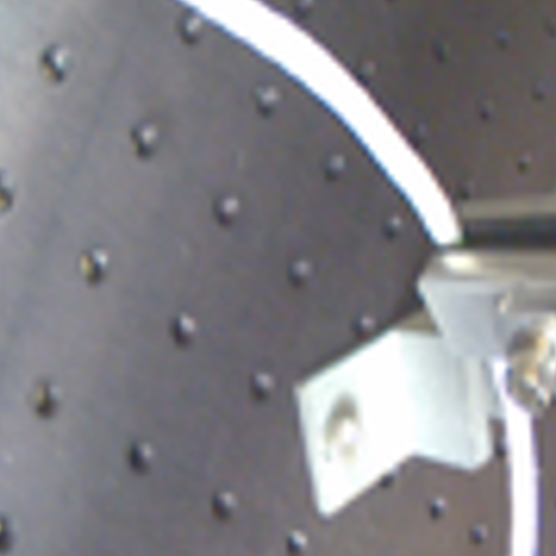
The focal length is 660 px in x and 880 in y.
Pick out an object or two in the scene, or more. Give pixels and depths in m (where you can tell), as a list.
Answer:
- fixture [390, 421]: 0.188 m
- cable [240, 34]

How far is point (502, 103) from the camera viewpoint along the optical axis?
0.223 m

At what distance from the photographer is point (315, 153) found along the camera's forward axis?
0.177 meters

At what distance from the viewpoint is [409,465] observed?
196mm

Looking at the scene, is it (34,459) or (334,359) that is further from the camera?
(334,359)

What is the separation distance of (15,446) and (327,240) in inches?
3.60

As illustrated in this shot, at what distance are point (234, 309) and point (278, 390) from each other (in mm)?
21

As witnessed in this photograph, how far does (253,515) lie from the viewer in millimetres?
166

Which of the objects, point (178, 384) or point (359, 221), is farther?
point (359, 221)

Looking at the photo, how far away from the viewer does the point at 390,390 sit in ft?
0.615

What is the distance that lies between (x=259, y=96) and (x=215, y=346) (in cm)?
5.1

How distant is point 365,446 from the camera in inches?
7.19

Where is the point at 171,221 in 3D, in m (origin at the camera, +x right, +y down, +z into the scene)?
(-0.025, -0.010, 0.154)

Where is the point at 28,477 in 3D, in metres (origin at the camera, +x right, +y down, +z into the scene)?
(-0.055, 0.033, 0.135)

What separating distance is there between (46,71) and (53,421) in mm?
59

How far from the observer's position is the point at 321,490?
17.6cm

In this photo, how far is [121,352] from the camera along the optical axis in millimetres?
147

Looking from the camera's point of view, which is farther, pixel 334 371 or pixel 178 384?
pixel 334 371
